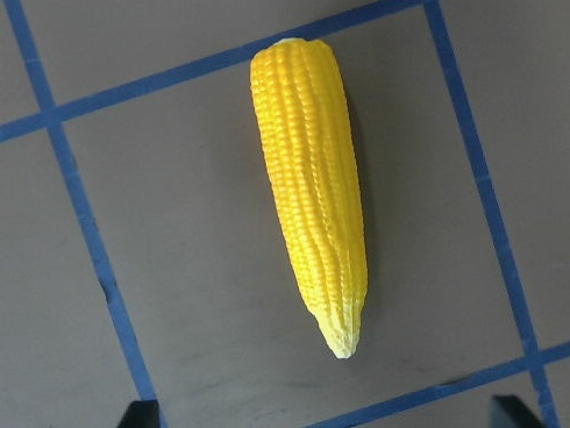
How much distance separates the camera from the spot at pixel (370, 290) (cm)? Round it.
34 cm
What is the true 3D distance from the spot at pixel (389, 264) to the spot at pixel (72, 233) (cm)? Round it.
20 cm
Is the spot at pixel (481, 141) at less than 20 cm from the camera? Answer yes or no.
no
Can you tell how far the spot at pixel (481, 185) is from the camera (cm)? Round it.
34 cm
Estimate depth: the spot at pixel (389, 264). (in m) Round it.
0.34 m
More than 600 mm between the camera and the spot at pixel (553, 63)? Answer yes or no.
no
